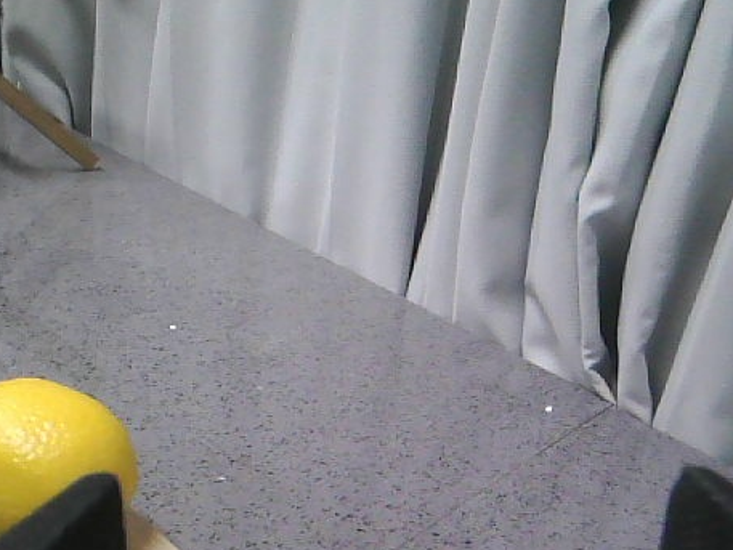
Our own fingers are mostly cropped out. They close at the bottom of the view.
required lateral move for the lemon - Left
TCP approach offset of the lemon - 16.4 cm
